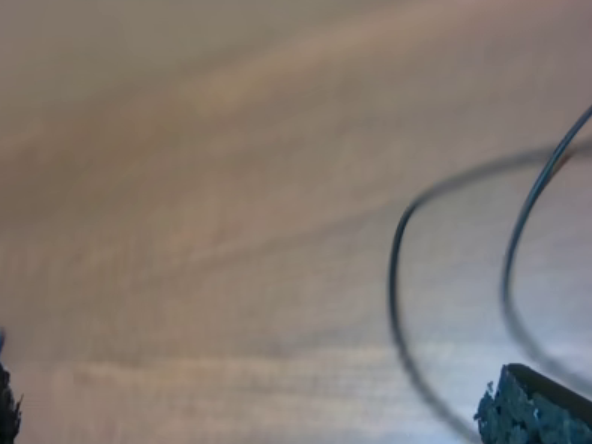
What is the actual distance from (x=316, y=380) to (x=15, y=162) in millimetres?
551

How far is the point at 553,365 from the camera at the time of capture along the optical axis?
0.994 feet

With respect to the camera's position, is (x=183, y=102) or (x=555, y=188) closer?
(x=555, y=188)

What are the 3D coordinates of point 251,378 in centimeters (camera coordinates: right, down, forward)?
(-3.5, 11.9, 37.0)

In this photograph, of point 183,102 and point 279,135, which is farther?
point 183,102

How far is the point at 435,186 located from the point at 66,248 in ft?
1.29

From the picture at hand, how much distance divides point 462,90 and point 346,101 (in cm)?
10.5

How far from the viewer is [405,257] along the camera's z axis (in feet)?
1.22

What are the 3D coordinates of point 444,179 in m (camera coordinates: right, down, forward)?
(0.117, -0.034, 0.392)

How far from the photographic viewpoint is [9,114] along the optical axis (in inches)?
27.19

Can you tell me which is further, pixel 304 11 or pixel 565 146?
pixel 304 11

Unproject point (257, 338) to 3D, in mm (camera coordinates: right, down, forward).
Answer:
(-31, 92, 385)

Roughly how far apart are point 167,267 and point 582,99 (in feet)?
1.23

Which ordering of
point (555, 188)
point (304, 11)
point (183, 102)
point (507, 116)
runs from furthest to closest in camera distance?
point (183, 102)
point (304, 11)
point (507, 116)
point (555, 188)

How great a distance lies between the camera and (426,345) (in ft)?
1.10

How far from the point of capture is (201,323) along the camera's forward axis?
411 mm

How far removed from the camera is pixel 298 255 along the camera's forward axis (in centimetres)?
40.8

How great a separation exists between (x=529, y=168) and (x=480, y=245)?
0.07m

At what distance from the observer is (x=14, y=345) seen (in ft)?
1.58

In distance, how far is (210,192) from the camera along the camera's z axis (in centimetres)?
48.3

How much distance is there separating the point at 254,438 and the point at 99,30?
1.601 ft

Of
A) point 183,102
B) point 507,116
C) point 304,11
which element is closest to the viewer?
point 507,116

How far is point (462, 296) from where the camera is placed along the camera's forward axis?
343 millimetres
